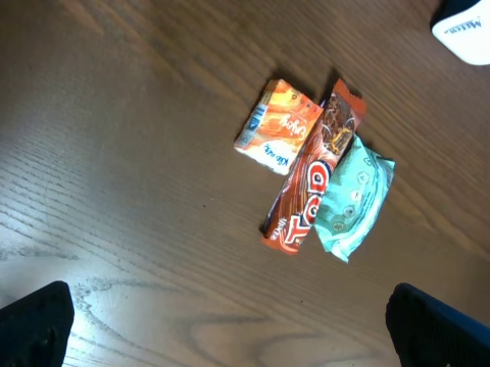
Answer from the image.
how far forward must the claw go to be level with the packet at column 292, row 214
I need it in centimetres. Round it. Answer: 22 centimeters
Give me the side offset to the packet at column 292, row 214, measured from the fingertips. I need it in centimetres. Round it. Answer: 6 centimeters to the right
does the white barcode scanner fall within 20 centimeters of gripper tips
Write 1 for yes and 0 for no. Answer: 0
